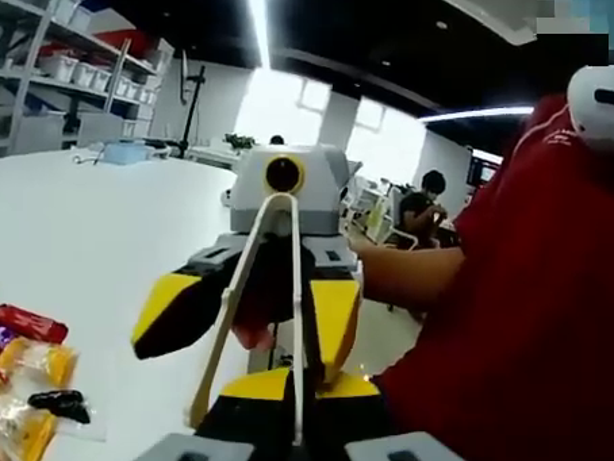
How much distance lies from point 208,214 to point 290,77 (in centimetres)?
516.8

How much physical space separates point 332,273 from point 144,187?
882 millimetres

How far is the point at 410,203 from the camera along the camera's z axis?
2529mm

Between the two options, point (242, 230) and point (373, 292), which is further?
point (373, 292)

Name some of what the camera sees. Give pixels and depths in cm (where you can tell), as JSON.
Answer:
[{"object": "white bench", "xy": [60, 221], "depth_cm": 39.3}, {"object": "red shirt", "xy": [572, 322]}]

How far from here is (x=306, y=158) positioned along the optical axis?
0.194 m

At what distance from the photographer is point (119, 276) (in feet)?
1.058

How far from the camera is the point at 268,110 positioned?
507.9cm

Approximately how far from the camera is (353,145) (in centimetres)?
530.6

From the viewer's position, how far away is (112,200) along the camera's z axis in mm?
596

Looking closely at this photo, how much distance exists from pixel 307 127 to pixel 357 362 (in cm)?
460.0

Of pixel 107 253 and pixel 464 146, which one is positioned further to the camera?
pixel 464 146

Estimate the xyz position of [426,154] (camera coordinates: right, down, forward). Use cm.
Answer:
(243.9, -155.3, 531.4)

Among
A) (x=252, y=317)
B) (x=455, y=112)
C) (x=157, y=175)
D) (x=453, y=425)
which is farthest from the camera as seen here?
(x=455, y=112)

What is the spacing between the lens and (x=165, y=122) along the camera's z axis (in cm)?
449.7

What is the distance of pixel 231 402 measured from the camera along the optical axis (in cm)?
7.8

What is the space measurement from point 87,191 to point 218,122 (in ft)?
15.631

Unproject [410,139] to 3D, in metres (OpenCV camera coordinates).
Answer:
(2.105, -1.848, 5.331)
